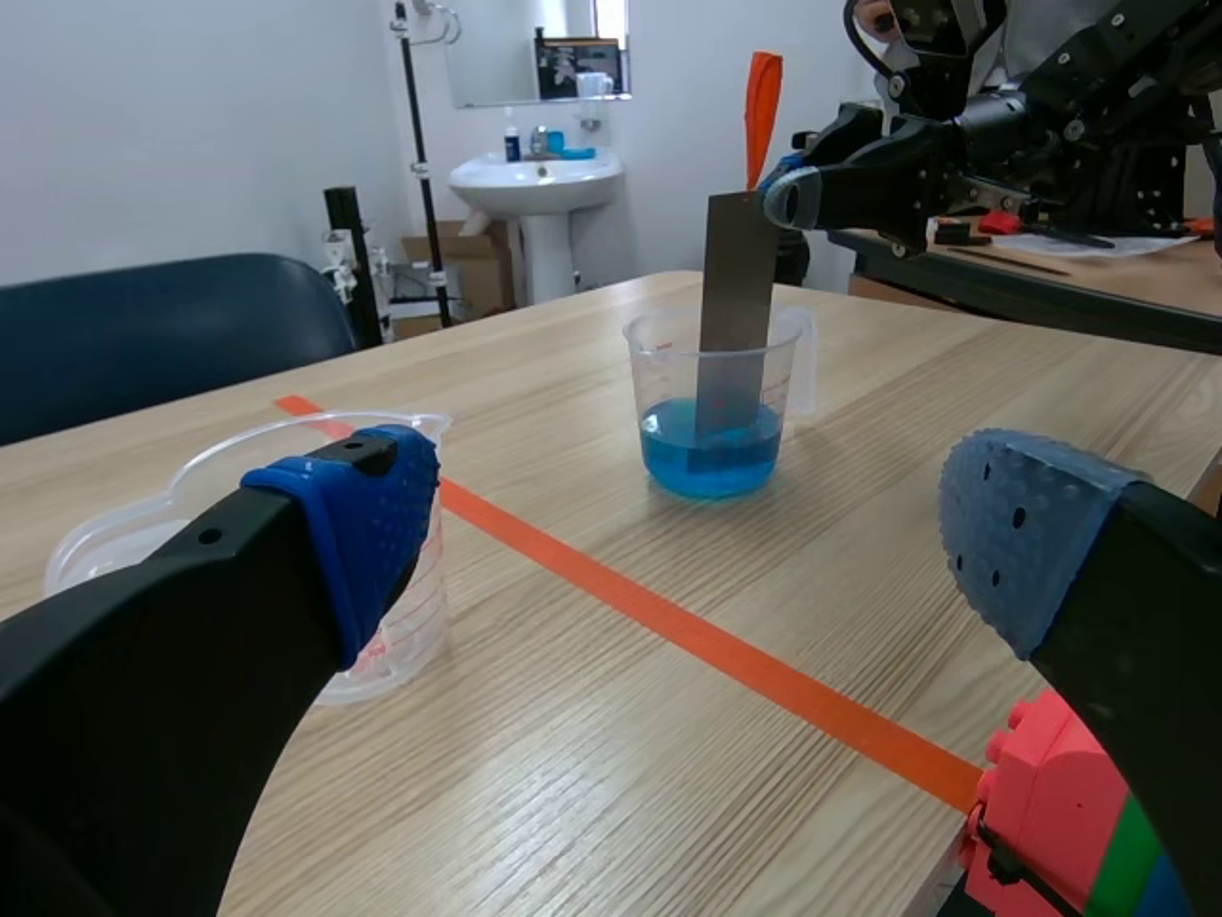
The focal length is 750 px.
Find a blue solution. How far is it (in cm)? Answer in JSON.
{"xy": [728, 463], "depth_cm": 39.4}
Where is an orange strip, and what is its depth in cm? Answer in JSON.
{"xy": [909, 755], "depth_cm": 24.8}
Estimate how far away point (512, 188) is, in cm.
232.3
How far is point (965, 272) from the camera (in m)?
0.871
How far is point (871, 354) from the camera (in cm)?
62.3
